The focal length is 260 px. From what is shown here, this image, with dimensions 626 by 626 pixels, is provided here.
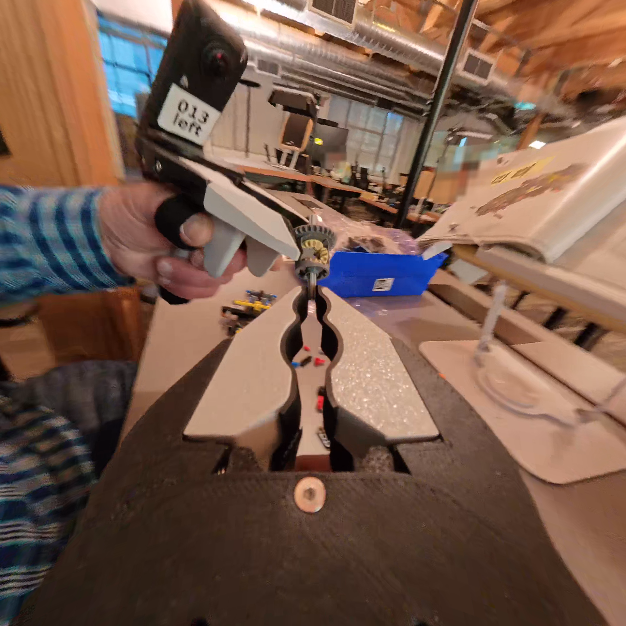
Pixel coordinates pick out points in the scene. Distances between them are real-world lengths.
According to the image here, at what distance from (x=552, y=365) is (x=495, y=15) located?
6.739m

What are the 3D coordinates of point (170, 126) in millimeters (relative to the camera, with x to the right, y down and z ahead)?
(-108, -142, 199)

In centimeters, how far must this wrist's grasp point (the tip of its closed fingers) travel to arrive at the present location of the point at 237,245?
5.5

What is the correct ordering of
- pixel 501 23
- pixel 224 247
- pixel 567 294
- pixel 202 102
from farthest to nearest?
pixel 501 23, pixel 567 294, pixel 202 102, pixel 224 247

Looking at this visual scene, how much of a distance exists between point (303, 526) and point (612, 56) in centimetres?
735.5

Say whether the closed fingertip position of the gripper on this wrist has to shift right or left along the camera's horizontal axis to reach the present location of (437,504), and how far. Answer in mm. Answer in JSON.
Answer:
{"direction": "right", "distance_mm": 22}

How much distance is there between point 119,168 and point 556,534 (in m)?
6.524

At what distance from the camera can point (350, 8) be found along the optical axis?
353.1 centimetres

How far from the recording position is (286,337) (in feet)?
0.313

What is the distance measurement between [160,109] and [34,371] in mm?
1436

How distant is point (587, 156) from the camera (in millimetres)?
306

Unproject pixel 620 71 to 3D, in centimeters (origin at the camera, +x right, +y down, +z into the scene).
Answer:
(527.3, -413.9, 450.2)

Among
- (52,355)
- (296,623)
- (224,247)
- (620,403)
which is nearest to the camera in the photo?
(296,623)

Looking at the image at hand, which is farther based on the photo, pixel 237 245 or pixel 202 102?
pixel 202 102

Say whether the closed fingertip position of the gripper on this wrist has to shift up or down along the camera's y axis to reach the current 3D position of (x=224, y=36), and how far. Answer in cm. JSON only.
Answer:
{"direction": "up", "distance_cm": 16.7}

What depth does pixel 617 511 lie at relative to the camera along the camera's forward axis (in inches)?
9.76

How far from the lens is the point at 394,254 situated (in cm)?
51.0

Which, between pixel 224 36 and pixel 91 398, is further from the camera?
pixel 91 398

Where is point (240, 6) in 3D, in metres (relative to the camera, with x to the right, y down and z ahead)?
(-1.276, -5.393, 4.620)

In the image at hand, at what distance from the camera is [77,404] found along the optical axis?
316mm

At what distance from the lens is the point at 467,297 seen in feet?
2.160

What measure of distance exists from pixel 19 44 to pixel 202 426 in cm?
68.7

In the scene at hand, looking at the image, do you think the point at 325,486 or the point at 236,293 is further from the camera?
the point at 236,293

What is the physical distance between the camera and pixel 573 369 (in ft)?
1.483

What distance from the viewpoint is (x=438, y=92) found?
37.23 inches

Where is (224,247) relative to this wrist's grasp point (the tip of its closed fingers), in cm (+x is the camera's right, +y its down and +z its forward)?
(-5.6, -2.6, 1.3)

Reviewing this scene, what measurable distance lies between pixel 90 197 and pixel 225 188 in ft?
0.460
